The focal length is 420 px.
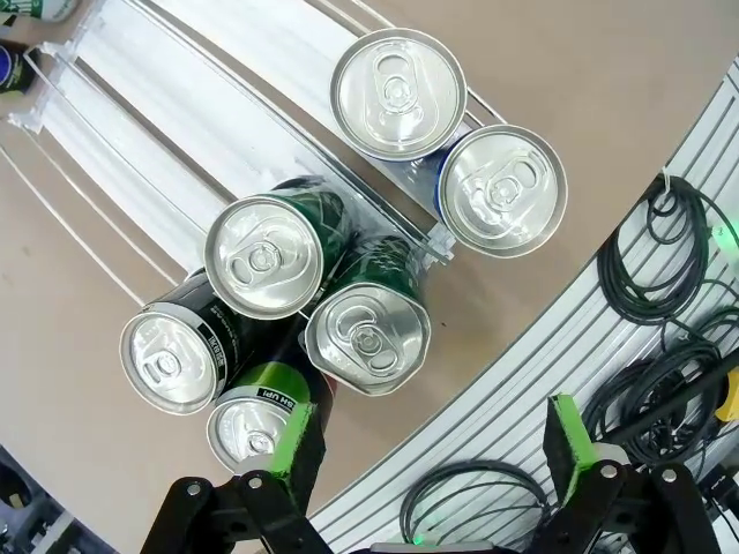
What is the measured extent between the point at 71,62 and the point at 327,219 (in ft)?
1.024

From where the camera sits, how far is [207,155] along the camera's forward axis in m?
0.287

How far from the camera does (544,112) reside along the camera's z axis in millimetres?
269

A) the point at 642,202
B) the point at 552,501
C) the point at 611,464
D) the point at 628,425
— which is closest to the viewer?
the point at 611,464

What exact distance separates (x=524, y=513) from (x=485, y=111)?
1.855ft

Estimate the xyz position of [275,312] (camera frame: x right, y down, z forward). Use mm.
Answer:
(-38, 14, 170)

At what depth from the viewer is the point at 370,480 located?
0.537 meters

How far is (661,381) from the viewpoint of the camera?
43.7cm

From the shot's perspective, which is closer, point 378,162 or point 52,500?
point 378,162

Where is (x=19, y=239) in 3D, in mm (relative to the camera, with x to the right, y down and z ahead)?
(-366, -42, 328)

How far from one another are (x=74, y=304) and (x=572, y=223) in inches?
17.74

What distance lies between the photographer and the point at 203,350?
17.1 cm

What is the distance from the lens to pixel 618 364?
465mm

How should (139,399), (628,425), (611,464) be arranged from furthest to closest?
(628,425), (139,399), (611,464)

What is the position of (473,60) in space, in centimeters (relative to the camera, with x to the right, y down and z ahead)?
(7.6, -15.6, 26.3)

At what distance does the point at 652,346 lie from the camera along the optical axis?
0.454 meters

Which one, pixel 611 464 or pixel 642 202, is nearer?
pixel 611 464

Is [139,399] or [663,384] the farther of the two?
[663,384]

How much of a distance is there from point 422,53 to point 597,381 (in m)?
0.484

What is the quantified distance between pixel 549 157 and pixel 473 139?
30mm

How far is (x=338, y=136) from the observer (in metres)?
0.277

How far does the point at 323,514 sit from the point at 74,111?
23.95 inches

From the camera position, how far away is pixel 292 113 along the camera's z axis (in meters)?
0.276
